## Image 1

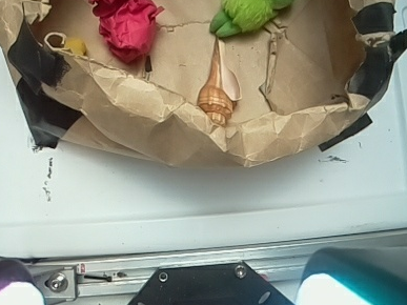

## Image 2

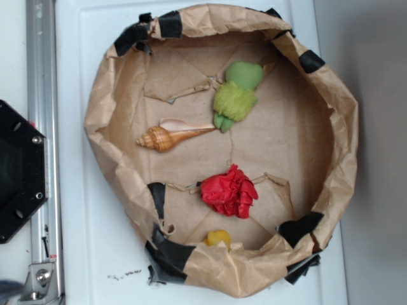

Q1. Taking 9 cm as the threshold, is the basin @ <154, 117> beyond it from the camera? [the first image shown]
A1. yes

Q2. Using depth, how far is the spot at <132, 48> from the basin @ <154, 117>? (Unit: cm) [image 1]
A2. 9.6 cm

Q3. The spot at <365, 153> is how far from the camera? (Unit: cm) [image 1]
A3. 30.7 cm

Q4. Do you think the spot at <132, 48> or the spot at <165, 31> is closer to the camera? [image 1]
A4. the spot at <132, 48>

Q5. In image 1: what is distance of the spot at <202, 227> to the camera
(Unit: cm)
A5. 28.3 cm

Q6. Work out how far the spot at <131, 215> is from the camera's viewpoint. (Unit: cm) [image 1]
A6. 27.7 cm

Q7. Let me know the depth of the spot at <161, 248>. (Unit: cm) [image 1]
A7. 27.8 cm

